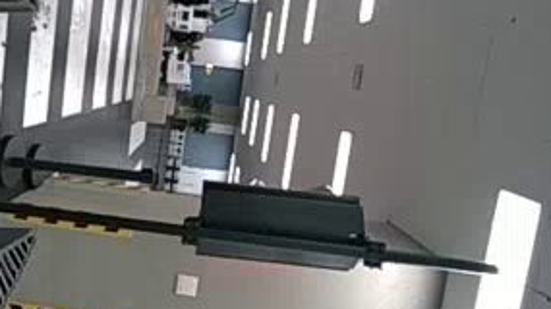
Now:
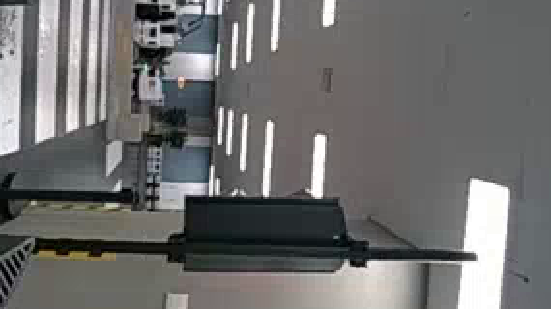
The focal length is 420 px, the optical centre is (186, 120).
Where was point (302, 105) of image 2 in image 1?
[330, 100]
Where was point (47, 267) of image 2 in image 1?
[66, 238]
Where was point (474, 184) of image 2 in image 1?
[503, 196]
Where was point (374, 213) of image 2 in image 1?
[393, 216]
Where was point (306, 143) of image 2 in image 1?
[331, 140]
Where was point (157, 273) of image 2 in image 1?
[170, 253]
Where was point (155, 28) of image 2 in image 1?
[188, 11]
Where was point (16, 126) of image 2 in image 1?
[45, 98]
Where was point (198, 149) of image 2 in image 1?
[220, 136]
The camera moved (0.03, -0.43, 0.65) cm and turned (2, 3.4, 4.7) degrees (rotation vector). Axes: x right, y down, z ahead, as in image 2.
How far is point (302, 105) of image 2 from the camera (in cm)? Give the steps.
Same point in image 1: (330, 100)
Lens distortion: small
Corrected for the turn = (330, 100) rotated by (-2, -3.4, -4.7) degrees = (301, 104)
Disparity in x = 301 - 302 = -1 px, too small to triangulate
Depth by eye ≈ 529.9 cm
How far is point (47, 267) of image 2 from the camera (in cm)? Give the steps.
Same point in image 1: (66, 238)
Lens distortion: small
Corrected for the turn = (66, 238) rotated by (-2, -3.4, -4.7) degrees = (48, 267)
Disparity in x = 48 - 47 = 1 px, too small to triangulate
Depth by eye ≈ 248.6 cm
